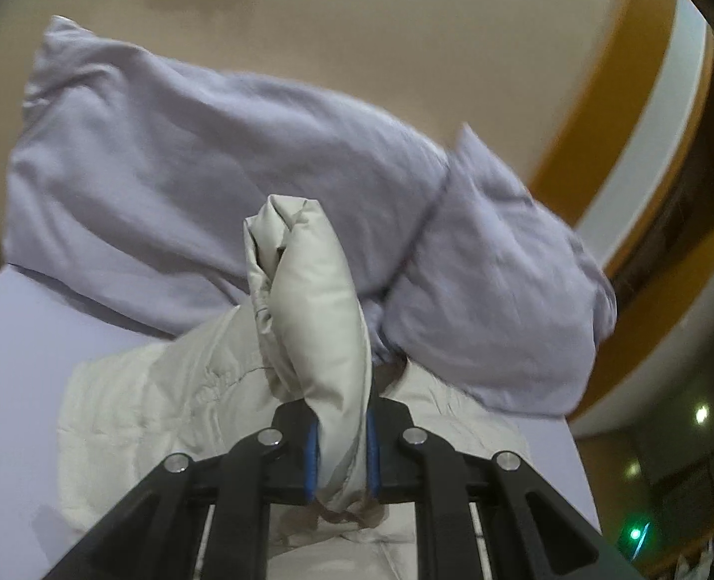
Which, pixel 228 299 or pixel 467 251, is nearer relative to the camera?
pixel 228 299

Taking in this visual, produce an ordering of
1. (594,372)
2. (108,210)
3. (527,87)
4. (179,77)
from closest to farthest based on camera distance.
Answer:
(179,77)
(108,210)
(527,87)
(594,372)

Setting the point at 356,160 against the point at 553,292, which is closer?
the point at 356,160

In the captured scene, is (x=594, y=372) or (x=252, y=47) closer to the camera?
(x=252, y=47)

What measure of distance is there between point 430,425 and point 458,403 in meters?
0.081

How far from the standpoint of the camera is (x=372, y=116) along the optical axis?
0.985 ft

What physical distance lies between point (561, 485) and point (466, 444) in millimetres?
297

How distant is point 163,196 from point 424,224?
326 millimetres

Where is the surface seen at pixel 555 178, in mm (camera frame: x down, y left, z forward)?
(-197, -346, 429)

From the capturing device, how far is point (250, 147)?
0.260 m

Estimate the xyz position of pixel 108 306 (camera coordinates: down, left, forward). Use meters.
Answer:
(0.016, 0.303, 0.286)

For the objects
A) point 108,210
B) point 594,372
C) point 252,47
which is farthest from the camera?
point 594,372

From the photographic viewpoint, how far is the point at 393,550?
0.220 m

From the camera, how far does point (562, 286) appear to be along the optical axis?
0.407 m

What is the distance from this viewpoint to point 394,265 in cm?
42.4

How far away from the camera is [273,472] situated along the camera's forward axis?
0.218ft

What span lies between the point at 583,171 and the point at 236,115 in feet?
1.847

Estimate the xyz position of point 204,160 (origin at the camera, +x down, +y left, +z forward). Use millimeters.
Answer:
(-131, 149, 260)

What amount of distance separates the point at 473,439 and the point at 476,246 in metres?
0.277

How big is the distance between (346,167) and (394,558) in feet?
1.291

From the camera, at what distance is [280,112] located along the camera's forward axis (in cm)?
25.6

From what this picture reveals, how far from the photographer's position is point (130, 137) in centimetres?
23.5

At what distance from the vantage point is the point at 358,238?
0.349m
